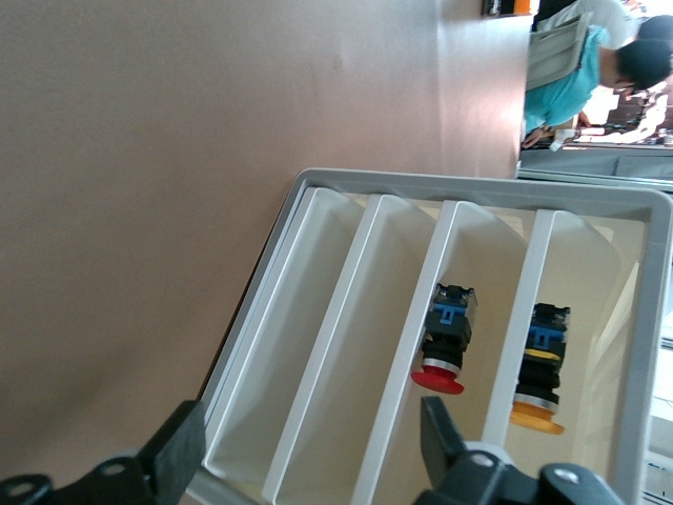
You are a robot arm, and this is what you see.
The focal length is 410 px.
hand lateral shift for the red-capped button located at x=444, y=337: 87 millimetres to the right
the red-capped button located at x=444, y=337 forward distance from tips along the gripper's pointing direction: 137 millimetres
